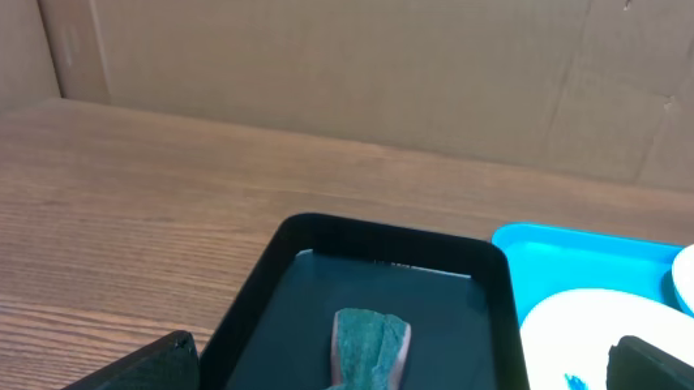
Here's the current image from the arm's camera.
<question>In terms of horizontal position, is the gripper to the right of the black tray seen at <338, 262>? Return JSON.</question>
<answer>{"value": true}</answer>
<question>If the gripper were moved 11 cm forward, would its fingertips stop short of the black tray seen at <338, 262>? Return JSON.</question>
<answer>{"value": true}</answer>
